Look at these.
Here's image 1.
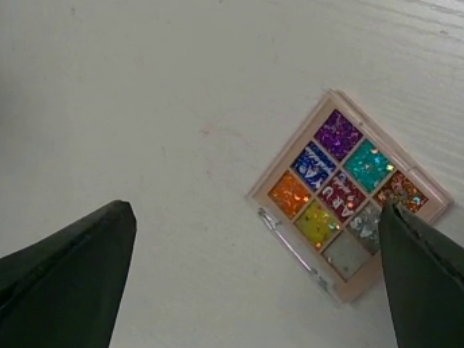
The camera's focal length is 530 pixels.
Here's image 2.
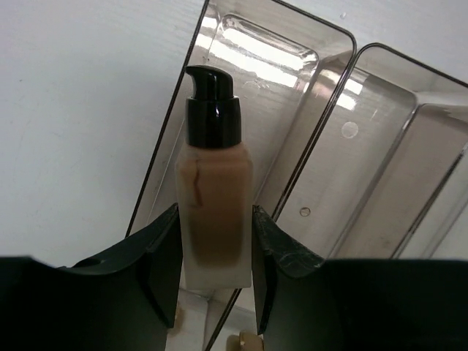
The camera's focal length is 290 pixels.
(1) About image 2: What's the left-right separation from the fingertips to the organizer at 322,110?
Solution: 73 millimetres right
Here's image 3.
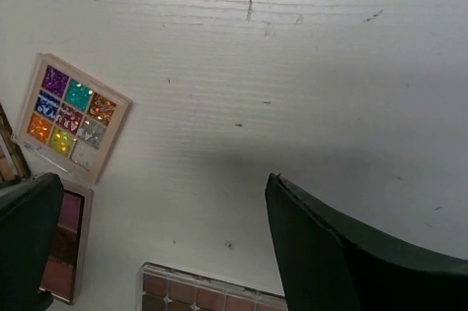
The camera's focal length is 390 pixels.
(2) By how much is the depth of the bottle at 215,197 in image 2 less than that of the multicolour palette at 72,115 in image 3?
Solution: 144 millimetres
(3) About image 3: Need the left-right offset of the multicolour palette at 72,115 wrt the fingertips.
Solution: 68 millimetres left
